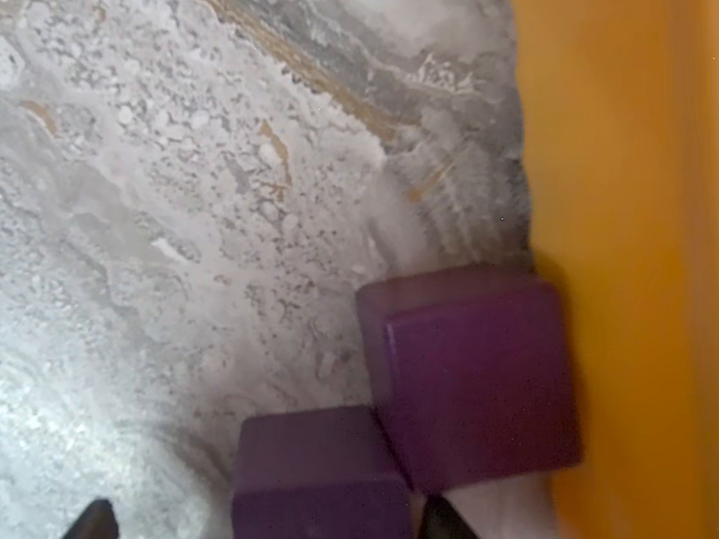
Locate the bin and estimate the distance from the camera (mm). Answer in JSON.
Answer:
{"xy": [646, 175], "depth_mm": 68}

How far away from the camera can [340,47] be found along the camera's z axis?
0.11 m

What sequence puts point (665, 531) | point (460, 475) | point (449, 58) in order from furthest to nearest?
point (449, 58), point (460, 475), point (665, 531)

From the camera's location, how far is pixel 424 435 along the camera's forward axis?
0.306 ft

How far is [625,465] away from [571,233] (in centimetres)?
3.2

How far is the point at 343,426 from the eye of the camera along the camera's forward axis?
0.362 feet

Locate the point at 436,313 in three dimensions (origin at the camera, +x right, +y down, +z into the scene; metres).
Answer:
(0.012, 0.007, 0.092)

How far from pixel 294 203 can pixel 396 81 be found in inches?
1.28

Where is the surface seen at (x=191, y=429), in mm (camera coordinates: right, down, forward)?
(-38, 33, 115)

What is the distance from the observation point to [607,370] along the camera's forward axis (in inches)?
3.35

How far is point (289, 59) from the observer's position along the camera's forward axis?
10.9cm

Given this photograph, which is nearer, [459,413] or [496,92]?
[459,413]

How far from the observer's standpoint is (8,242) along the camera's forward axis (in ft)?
0.34

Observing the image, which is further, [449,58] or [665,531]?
[449,58]

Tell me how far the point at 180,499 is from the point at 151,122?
7.9 cm

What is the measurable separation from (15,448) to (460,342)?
0.321 ft

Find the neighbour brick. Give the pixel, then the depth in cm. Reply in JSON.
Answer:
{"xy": [474, 370], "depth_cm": 9.4}

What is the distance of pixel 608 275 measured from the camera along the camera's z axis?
81 mm

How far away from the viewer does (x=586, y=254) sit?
8.8cm
